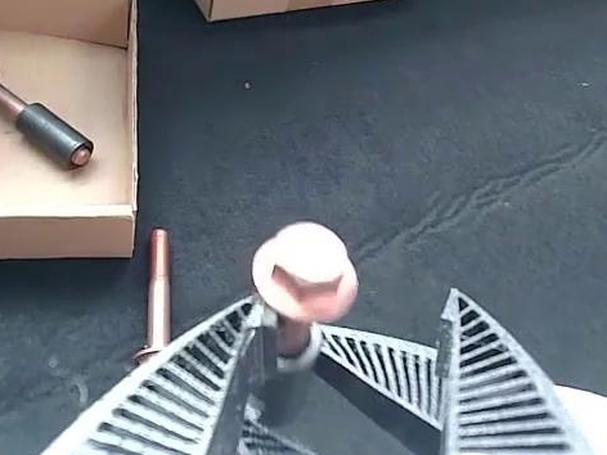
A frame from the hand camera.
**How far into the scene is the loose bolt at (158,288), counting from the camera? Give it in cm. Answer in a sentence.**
Along the camera's viewing axis, the loose bolt at (158,288) is 30.8 cm out.

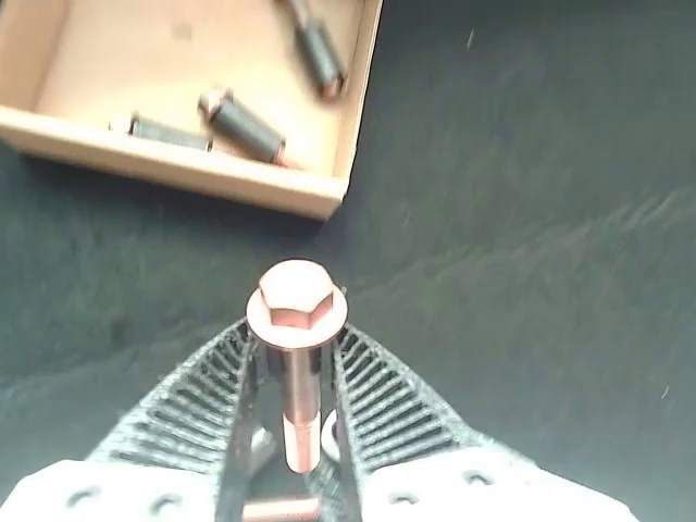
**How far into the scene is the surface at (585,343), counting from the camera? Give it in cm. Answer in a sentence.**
Along the camera's viewing axis, the surface at (585,343) is 28.2 cm out.

